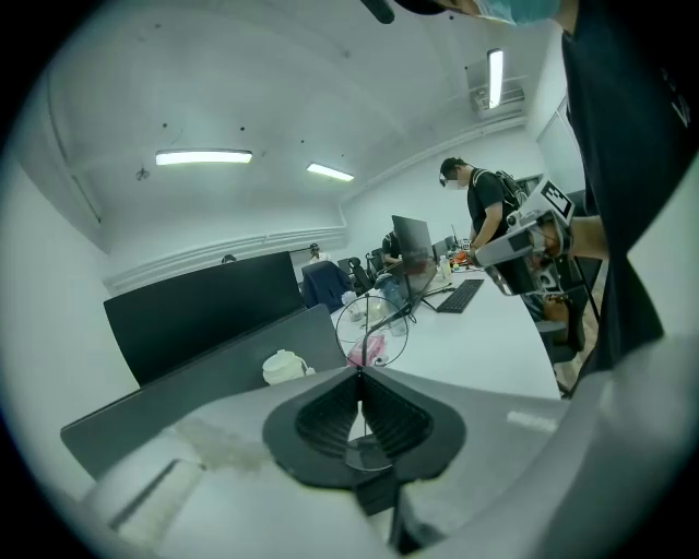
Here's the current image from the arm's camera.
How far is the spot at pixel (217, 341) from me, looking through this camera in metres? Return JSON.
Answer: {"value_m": 0.38}
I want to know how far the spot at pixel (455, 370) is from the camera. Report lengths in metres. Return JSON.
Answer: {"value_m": 0.37}
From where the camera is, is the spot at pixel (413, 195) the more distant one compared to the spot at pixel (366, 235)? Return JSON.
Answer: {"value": false}
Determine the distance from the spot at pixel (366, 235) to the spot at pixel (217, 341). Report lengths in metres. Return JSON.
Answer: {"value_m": 3.72}
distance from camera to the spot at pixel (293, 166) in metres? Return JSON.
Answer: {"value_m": 2.69}
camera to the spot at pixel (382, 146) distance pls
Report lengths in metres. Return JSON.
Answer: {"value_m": 2.90}
